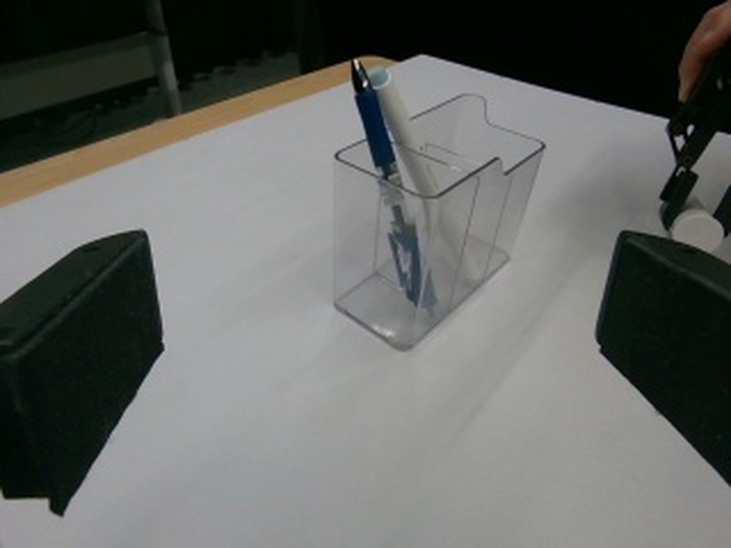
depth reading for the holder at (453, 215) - 243 mm
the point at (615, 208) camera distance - 415 mm
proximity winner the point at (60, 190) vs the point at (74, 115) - the point at (60, 190)
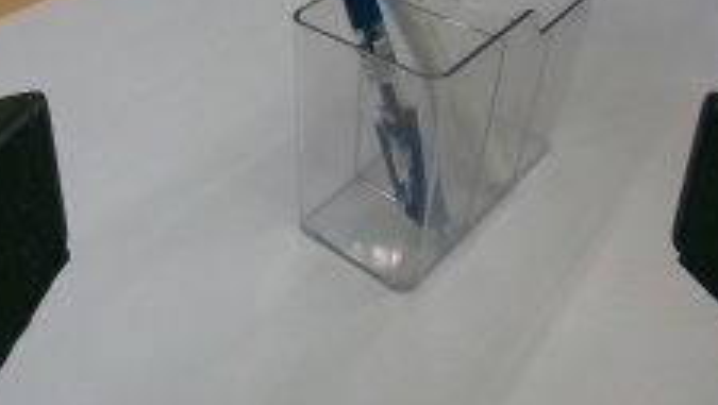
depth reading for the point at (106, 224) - 298 mm
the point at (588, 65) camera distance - 404 mm
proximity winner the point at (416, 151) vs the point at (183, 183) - the point at (416, 151)
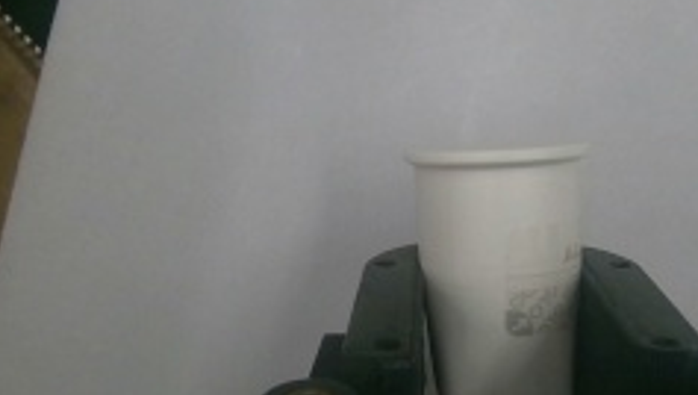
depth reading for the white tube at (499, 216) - 83 mm
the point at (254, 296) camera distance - 129 mm
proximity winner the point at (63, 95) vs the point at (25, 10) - the point at (63, 95)
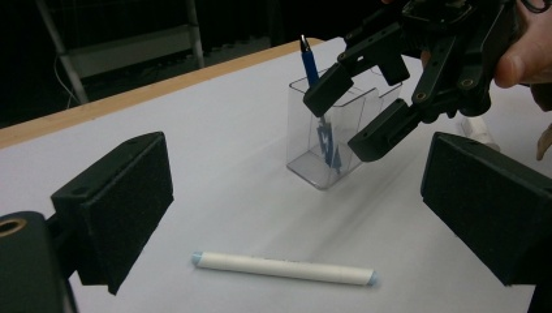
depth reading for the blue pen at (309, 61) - 274 mm
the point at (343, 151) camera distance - 287 mm
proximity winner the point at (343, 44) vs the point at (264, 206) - the point at (264, 206)
